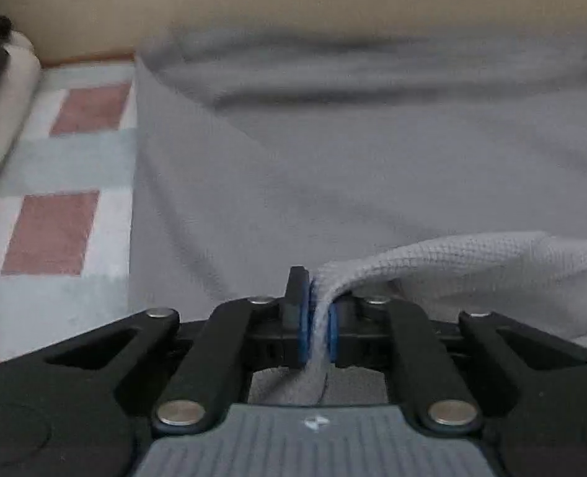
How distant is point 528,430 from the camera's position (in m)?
0.06

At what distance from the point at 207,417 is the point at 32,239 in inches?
11.86

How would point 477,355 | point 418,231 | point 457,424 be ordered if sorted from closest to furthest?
point 457,424
point 477,355
point 418,231

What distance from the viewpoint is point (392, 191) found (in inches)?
11.91

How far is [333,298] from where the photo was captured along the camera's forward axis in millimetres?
124

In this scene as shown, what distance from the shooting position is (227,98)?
1.181 ft

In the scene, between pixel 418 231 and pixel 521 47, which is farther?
pixel 521 47

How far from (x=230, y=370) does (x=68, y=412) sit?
3.0 cm

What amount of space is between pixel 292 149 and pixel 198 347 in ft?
0.85

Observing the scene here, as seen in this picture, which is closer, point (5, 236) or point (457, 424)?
point (457, 424)

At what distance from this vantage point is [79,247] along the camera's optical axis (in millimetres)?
299

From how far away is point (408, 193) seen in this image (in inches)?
11.89

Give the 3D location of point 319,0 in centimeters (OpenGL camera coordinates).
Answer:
(2.2, 21.1, -37.2)

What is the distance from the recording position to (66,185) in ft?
1.08

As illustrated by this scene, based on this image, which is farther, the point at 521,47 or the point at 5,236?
the point at 521,47

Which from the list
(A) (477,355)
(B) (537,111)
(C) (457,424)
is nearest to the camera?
(C) (457,424)

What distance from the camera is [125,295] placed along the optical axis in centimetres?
27.5

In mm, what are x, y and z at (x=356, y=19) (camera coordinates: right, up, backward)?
(57, 201, -389)

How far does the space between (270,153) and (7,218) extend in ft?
0.71

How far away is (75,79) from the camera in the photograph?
0.40m

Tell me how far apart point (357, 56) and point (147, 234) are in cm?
24.5

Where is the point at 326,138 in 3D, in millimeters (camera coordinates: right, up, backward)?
(24, 74, -336)

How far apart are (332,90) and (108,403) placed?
33.6 centimetres
